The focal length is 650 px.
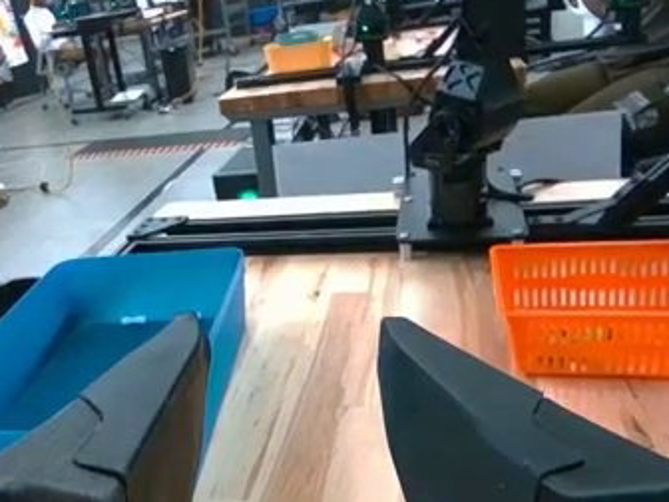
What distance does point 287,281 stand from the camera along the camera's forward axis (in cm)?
65.9

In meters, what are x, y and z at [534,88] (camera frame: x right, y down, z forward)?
(0.520, -0.431, 1.789)

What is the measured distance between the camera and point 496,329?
1.787ft

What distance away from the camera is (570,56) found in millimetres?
1785

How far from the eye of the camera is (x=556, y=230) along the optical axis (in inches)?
26.11

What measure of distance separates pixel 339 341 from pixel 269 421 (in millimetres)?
110

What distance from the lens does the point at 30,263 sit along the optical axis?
9.727 ft

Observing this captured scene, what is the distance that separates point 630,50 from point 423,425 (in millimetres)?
1930

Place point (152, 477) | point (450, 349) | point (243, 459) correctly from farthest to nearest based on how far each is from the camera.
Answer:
point (243, 459) > point (450, 349) > point (152, 477)

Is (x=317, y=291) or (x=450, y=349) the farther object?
(x=317, y=291)

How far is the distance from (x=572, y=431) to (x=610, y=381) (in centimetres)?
43.7

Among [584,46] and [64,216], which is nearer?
[584,46]

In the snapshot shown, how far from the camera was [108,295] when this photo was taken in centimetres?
59.7

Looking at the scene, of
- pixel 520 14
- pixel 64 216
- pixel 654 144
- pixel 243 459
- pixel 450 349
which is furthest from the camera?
pixel 64 216

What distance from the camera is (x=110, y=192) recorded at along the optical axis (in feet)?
12.388

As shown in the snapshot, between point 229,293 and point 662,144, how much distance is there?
1.535 metres

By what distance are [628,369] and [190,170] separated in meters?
3.665

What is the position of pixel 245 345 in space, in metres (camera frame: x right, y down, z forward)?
(-0.078, 0.081, 0.553)

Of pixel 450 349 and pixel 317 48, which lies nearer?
pixel 450 349

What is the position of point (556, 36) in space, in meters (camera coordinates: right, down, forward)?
(0.616, -0.605, 1.909)

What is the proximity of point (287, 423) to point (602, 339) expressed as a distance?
21.8 cm

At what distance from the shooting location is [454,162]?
64.5 centimetres

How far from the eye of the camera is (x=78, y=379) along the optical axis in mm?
523
